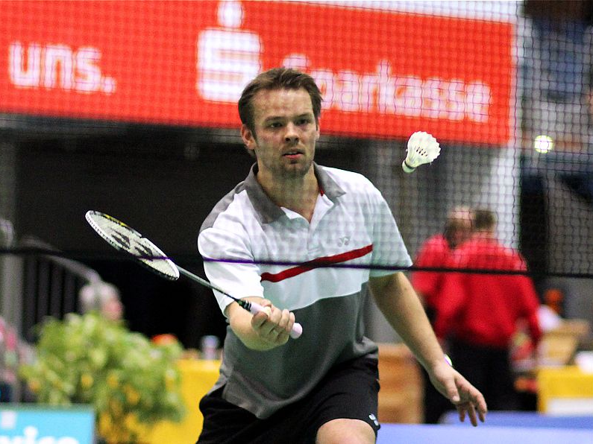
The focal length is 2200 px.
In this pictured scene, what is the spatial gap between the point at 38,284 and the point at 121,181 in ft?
28.9

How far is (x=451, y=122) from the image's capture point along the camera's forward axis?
9.67 meters

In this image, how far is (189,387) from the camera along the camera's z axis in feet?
45.5

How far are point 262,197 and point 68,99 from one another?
320cm

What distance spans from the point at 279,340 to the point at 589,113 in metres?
3.25

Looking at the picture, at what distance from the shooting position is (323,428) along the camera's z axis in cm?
670

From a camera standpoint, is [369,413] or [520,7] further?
[520,7]

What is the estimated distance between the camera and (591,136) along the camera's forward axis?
33.2ft

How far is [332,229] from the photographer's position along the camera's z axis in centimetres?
723

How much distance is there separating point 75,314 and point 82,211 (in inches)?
362

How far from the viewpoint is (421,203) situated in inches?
397

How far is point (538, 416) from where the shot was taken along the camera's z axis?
40.2 feet

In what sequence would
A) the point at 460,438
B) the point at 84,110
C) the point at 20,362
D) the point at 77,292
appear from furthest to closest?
1. the point at 77,292
2. the point at 20,362
3. the point at 84,110
4. the point at 460,438

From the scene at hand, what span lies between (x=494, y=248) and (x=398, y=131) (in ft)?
5.92

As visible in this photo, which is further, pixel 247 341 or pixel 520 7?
pixel 520 7

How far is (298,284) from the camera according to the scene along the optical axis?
7.08m

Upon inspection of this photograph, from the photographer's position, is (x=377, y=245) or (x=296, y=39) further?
(x=296, y=39)

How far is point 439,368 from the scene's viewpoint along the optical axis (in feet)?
24.4

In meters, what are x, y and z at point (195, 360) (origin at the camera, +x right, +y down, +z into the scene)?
(-0.68, 0.94, 14.83)

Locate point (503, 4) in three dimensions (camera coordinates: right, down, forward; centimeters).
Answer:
(98, -103, 1044)

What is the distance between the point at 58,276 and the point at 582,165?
843 centimetres

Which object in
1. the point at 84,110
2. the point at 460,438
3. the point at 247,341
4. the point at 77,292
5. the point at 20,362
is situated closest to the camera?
the point at 247,341

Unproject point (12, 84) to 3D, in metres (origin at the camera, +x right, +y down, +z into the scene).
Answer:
(-1.36, -0.66, 10.55)
